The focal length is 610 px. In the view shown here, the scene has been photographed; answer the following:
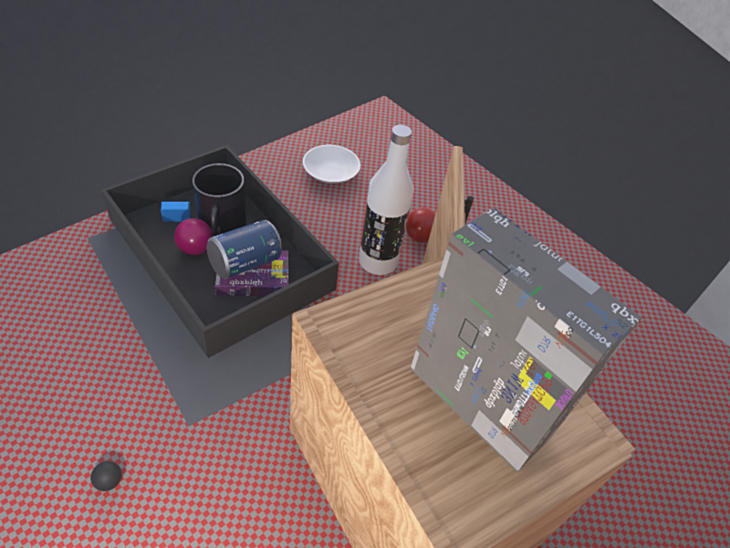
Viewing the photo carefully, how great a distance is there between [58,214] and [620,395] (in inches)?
75.37

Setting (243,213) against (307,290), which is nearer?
(307,290)

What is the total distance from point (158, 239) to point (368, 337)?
608 mm

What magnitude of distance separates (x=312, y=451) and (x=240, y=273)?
1.209 ft

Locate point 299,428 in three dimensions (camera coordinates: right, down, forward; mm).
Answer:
(-93, 221, 864)

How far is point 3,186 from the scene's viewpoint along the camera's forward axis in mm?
2184

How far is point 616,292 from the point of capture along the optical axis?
3.864 feet

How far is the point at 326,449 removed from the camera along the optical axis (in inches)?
30.38

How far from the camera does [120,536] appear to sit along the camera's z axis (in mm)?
798

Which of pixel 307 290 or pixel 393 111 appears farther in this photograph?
pixel 393 111

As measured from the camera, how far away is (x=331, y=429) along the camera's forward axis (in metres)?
0.718

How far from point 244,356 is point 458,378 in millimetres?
488

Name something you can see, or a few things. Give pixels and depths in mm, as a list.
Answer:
- ball (192, 236): 1074 mm
- bowl (331, 163): 1334 mm
- mug (220, 206): 1095 mm

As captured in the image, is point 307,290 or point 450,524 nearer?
point 450,524

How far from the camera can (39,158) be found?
230.1 cm

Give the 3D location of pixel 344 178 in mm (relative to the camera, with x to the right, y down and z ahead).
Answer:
(-44, -205, 1304)

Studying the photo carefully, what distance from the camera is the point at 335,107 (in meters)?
2.722

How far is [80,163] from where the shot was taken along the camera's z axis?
2305 mm
